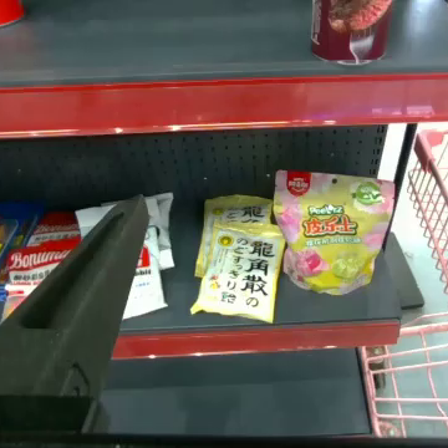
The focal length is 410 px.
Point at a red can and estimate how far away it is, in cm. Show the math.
Location: (351, 23)
Opposite edges: (311, 32), (387, 32)
Size in pixels = 387 − 311 = 76 px
Physical size ≈ 6.2 cm
Depth = focal length × physical size / size in pixels = 410 × 6.2 / 76 = 33.4 cm
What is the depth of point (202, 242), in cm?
74.3
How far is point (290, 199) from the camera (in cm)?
60.8
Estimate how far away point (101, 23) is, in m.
0.436
